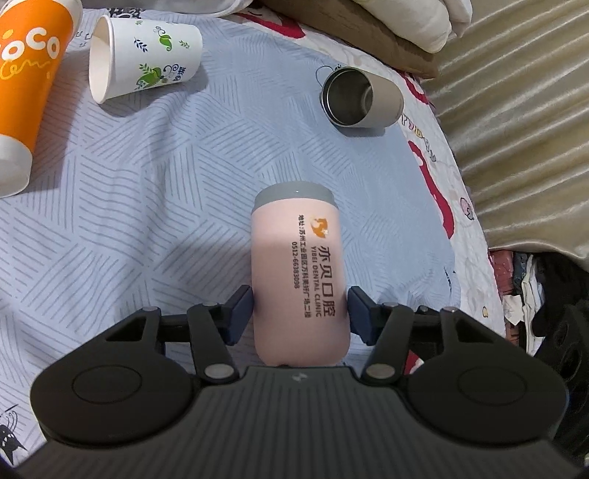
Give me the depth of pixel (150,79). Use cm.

around 15cm

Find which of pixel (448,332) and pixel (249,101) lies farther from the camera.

pixel (249,101)

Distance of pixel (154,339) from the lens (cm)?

around 7cm

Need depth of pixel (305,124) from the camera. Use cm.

around 28cm

